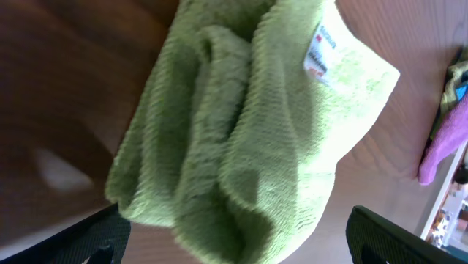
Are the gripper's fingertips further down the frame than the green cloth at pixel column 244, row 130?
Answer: yes
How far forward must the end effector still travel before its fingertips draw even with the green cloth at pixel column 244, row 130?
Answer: 0.005 m
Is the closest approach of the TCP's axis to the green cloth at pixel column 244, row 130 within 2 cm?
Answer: no
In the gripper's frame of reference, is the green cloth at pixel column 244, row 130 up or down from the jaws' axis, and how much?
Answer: 0.036 m up
